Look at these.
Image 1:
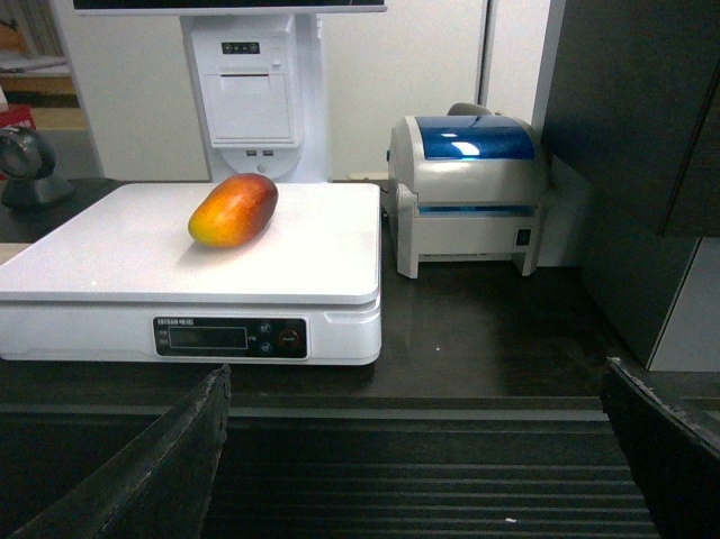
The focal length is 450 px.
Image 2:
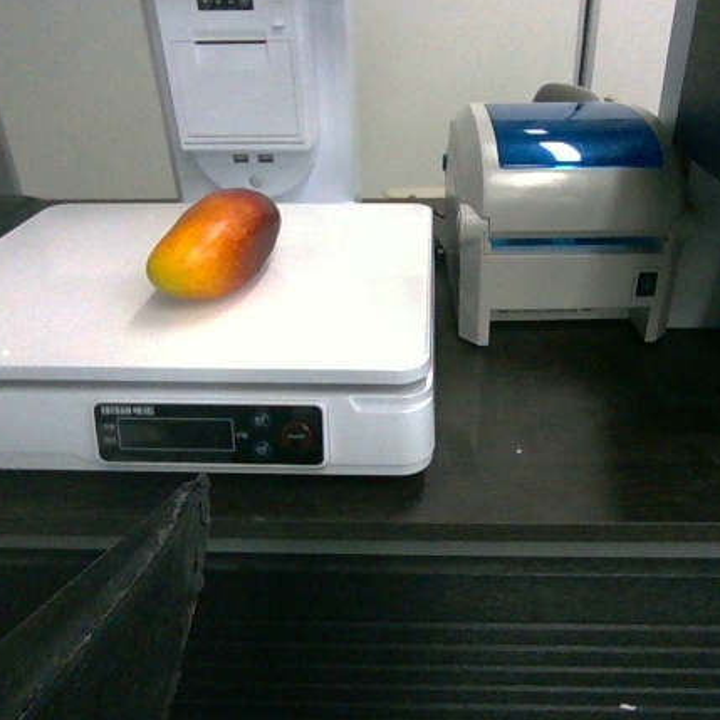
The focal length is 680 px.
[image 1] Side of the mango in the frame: left.
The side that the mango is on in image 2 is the left.
